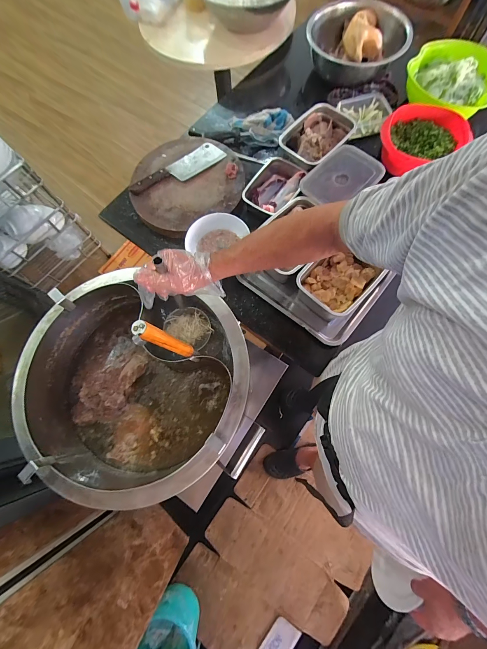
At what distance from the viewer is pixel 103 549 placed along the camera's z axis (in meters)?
0.769

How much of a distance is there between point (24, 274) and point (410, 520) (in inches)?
61.54

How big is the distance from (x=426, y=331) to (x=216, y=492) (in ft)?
3.972

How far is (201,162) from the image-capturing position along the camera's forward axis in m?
0.805

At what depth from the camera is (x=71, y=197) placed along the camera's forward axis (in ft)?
4.899

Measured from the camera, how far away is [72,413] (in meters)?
0.670

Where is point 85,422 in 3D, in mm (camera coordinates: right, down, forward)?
(-389, 241, 668)

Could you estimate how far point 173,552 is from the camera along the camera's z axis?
0.975m

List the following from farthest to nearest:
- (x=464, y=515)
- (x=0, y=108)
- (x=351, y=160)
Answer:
1. (x=0, y=108)
2. (x=351, y=160)
3. (x=464, y=515)

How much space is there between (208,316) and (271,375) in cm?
48.8

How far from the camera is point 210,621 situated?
103.0 centimetres

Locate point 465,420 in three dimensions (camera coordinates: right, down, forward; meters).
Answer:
(0.163, 0.070, 0.202)

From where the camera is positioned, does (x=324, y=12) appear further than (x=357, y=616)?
No

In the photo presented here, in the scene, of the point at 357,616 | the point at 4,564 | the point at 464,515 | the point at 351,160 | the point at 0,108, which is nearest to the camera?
the point at 464,515

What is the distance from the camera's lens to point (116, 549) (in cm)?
80.4

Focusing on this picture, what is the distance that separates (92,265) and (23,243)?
349 millimetres

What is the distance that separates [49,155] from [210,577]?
2.249 metres

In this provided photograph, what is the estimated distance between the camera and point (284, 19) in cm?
94.9

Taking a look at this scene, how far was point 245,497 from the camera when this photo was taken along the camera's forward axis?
1.182m

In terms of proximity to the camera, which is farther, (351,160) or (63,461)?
(351,160)

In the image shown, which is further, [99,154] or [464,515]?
[99,154]

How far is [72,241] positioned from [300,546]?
168.0 cm

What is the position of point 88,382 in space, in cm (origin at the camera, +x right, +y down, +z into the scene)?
(-39.3, 14.6, 68.6)
